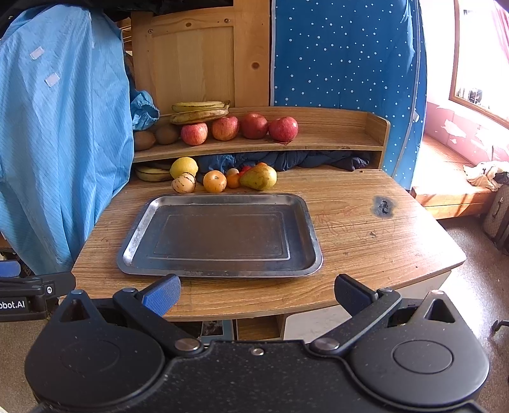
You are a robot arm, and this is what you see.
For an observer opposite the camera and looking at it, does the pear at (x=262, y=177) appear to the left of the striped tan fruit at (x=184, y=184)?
yes
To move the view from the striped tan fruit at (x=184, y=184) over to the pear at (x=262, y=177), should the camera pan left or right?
right
